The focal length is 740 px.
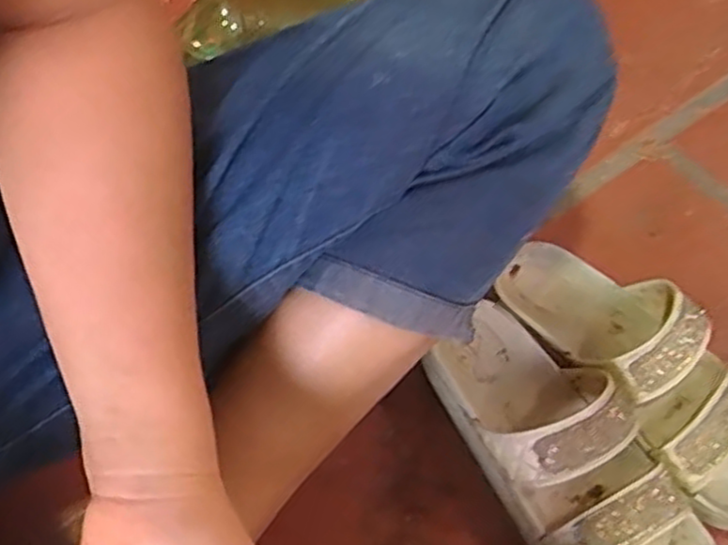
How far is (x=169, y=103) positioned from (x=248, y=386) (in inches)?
5.38

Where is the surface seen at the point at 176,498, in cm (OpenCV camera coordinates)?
(-7.0, 8.4, 27.1)

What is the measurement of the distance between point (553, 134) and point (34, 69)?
22.4 centimetres

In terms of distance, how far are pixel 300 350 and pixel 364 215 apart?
7.0cm

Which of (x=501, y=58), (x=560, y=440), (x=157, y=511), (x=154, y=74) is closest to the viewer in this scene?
(x=157, y=511)

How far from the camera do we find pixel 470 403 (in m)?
0.49

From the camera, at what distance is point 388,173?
0.33m

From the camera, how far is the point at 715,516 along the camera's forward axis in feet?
1.53

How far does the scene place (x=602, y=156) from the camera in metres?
0.63

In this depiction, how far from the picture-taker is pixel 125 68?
11.44 inches

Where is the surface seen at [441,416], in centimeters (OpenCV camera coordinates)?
(5.2, 9.7, 49.9)

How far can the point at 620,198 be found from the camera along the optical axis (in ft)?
1.99

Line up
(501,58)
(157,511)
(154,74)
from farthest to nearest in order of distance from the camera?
(501,58) → (154,74) → (157,511)

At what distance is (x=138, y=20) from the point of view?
293 mm

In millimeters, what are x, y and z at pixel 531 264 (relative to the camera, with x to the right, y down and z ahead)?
(120, -5, 534)

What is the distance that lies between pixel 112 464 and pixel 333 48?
0.649 feet

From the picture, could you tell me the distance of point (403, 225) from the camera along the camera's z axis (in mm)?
335

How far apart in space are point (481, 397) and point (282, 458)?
0.18 m

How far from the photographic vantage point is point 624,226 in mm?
592

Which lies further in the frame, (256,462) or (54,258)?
(256,462)

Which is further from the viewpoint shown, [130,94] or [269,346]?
[269,346]

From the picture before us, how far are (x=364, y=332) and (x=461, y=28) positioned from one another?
14.5 centimetres
